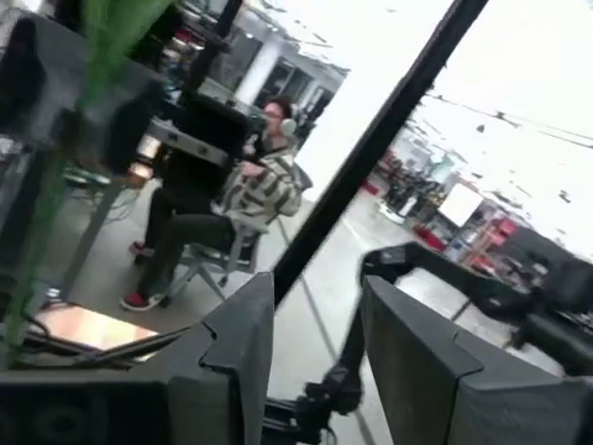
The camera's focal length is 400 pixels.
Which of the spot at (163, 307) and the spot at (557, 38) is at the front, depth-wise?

spot at (163, 307)

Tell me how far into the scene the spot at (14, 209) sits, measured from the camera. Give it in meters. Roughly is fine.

0.5

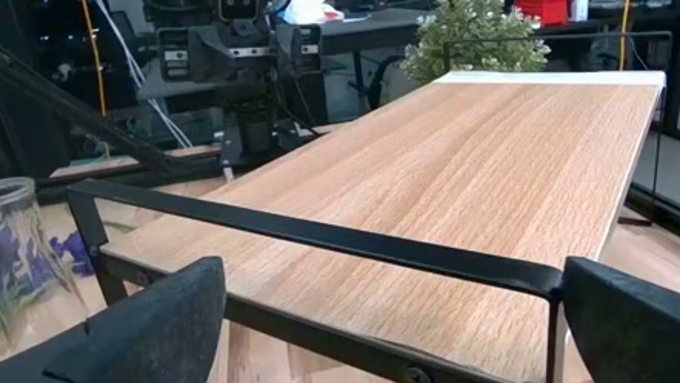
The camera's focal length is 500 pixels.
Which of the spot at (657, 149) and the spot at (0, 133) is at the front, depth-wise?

spot at (0, 133)

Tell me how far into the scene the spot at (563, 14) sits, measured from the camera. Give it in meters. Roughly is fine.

2.3

